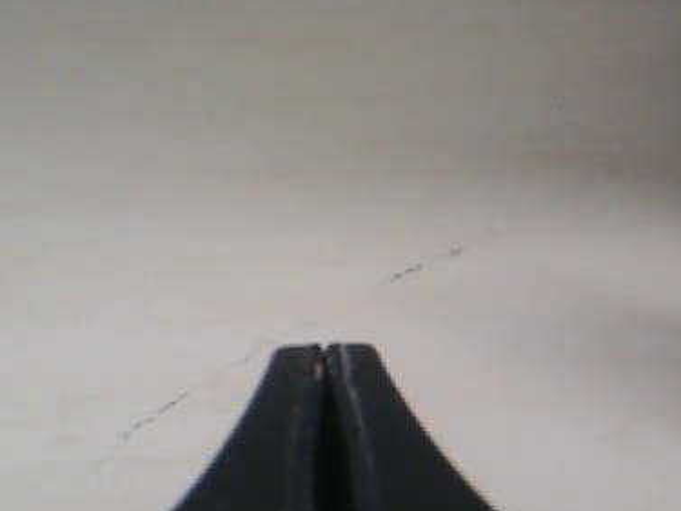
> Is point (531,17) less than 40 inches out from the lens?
Yes.
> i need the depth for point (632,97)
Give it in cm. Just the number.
47.5
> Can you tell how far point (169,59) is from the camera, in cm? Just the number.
54.0
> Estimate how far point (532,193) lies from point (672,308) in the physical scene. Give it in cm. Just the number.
8.7
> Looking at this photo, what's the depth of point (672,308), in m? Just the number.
0.358
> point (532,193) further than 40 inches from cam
No.
